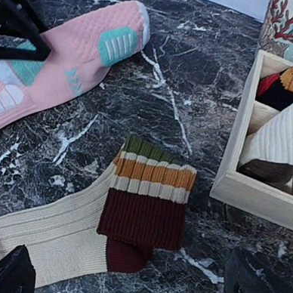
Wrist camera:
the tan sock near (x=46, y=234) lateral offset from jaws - left by 7.3 cm
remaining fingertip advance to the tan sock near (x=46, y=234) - 8.6 cm
